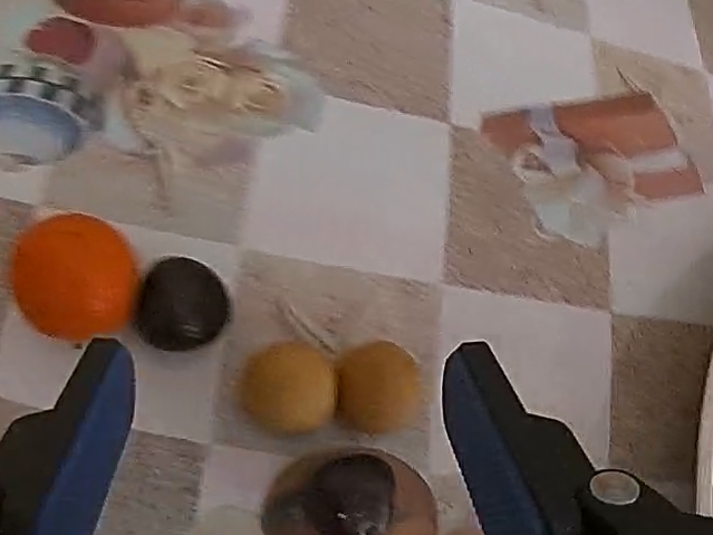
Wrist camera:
Operator: Let's figure out how wide the dark fruit at [186, 305] is.
Robot: 26 millimeters
Operator: From the camera, how far is the dark fruit at [186, 305]?
Robot: 186 millimeters
Operator: What depth does the camera see the tan fruit at [378, 375] at?
Robot: 184 millimeters
